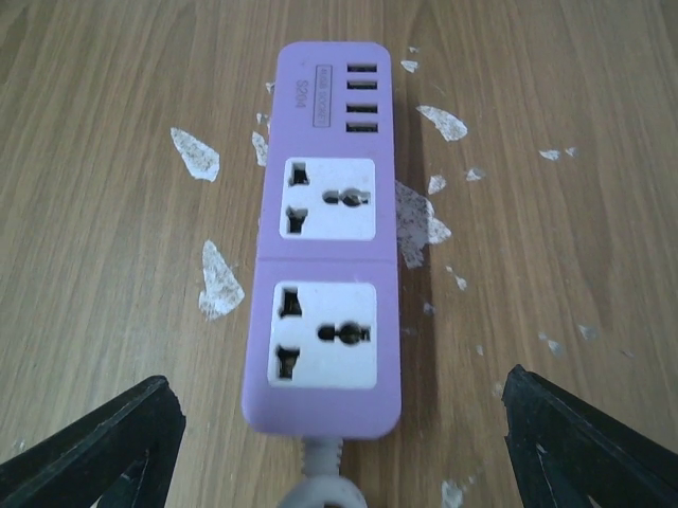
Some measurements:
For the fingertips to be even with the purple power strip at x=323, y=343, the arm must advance 1.3 in.
